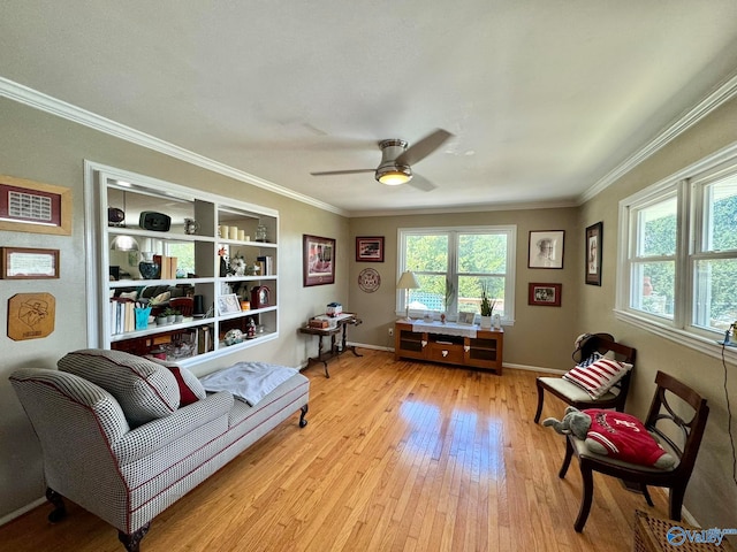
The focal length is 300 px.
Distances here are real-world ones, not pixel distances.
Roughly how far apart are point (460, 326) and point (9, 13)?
4565mm

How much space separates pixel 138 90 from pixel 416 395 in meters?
3.50

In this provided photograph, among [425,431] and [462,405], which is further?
[462,405]

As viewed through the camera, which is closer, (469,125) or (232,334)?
(469,125)

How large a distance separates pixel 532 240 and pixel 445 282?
54.0 inches

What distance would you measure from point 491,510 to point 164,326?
267cm

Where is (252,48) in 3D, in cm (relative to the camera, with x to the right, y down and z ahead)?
(-50, -97, 127)

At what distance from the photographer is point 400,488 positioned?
77.5 inches

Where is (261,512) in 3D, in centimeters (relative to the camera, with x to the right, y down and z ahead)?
(-63, 140, 176)

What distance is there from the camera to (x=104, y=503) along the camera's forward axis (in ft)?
4.71

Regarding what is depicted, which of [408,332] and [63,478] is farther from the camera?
[408,332]

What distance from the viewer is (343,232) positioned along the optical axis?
204 inches

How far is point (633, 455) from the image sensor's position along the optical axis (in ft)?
5.21

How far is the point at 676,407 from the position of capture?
6.10 feet

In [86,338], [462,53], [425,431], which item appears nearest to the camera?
[462,53]

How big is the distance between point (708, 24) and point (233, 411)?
9.95 feet

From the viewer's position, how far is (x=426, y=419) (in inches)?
114

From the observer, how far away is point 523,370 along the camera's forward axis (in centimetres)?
427

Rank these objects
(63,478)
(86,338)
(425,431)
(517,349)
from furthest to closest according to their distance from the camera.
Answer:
(517,349) → (425,431) → (86,338) → (63,478)

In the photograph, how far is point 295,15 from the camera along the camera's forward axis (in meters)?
1.10

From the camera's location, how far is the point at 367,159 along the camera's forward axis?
2.53 m

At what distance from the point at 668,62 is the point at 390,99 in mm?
1251

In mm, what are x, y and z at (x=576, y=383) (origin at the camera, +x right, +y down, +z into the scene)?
(1789, 927, 2557)
